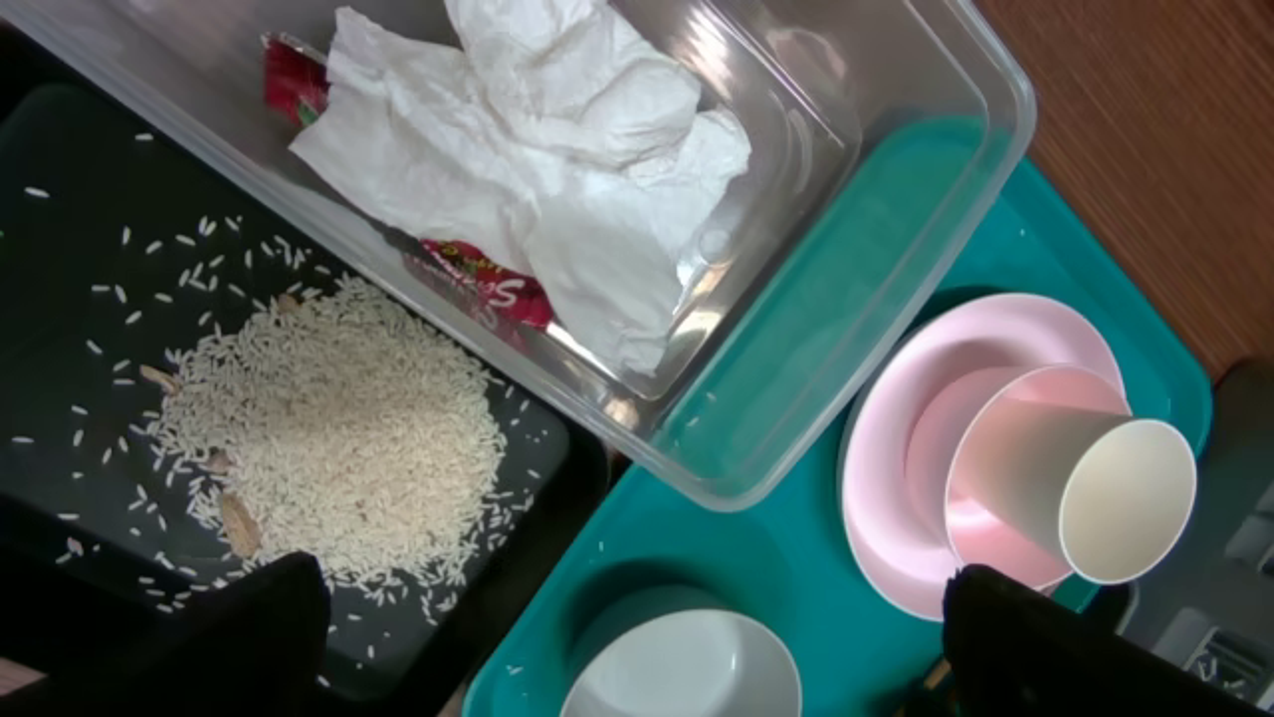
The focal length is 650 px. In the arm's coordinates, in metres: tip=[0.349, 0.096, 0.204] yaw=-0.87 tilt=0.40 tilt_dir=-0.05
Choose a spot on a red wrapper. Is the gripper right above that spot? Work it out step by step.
Red wrapper: pixel (478, 279)
Where the gripper would land: (536, 407)
Error right in the image ≈ -0.014 m
Error up in the image ≈ 0.037 m
Image right, in the arm's axes = (cos(yaw), sin(yaw)) = (cos(-0.87), sin(-0.87)) = (0.645, -0.764)
Image up, in the arm's axes = (-sin(yaw), cos(yaw)) = (0.764, 0.645)
Move = error right * image right + error up * image up = -0.014 * (0.645, -0.764) + 0.037 * (0.764, 0.645) = (0.019, 0.035) m
Goal = tip + move = (0.349, 0.096) + (0.019, 0.035) = (0.368, 0.131) m
Length of the move = sqrt(0.019^2 + 0.035^2) = 0.040 m
Lined up (within 0.02 m)? 0.040 >= 0.02, so no
